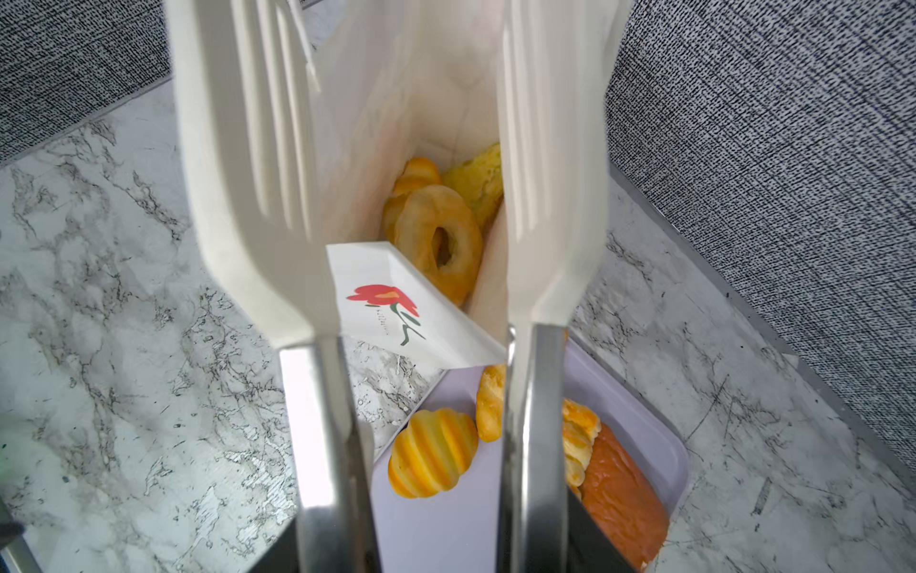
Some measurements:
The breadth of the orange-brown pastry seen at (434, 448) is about 7 cm.
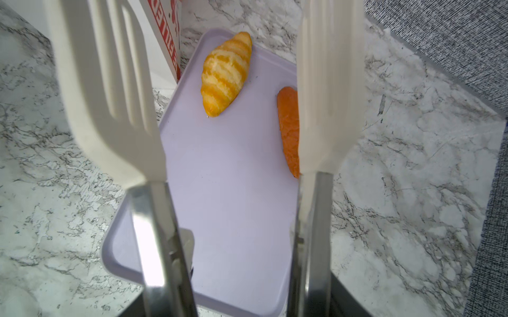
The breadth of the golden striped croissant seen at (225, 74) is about 6 cm.
